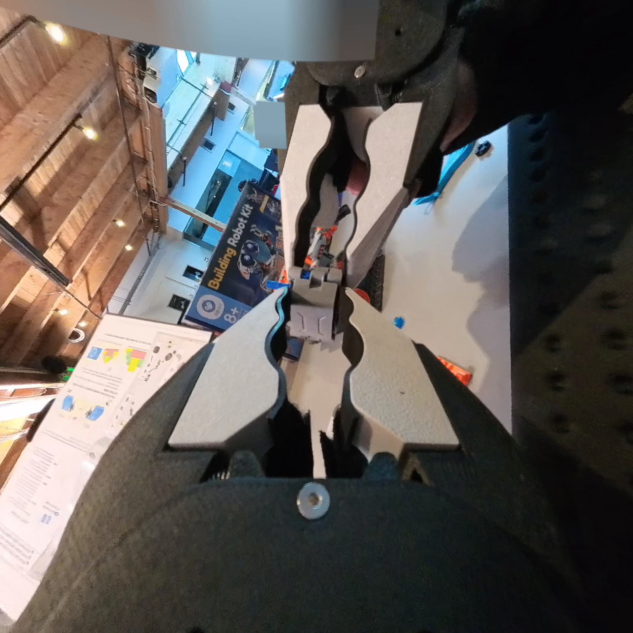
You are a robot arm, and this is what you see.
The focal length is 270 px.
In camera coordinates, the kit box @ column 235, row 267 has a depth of 20 inches.
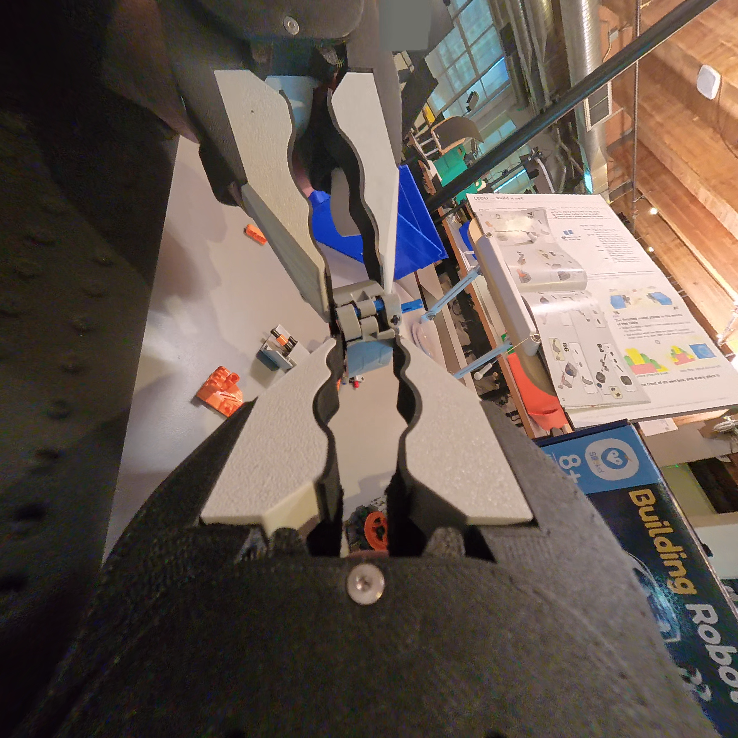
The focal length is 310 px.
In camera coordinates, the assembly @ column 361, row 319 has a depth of 6 inches.
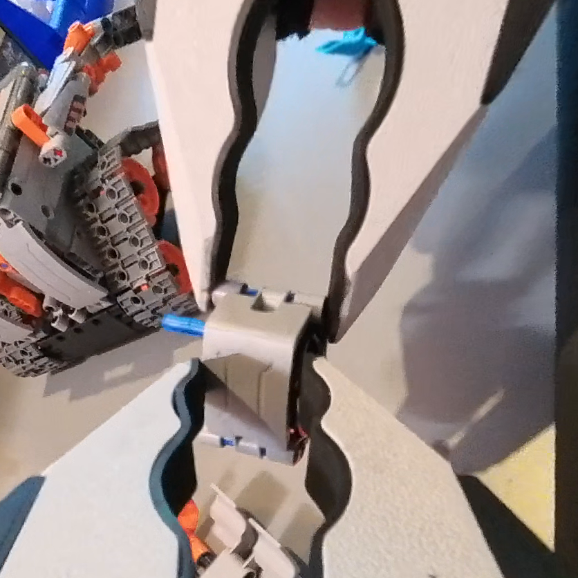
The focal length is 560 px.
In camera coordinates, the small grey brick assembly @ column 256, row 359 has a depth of 5 inches.
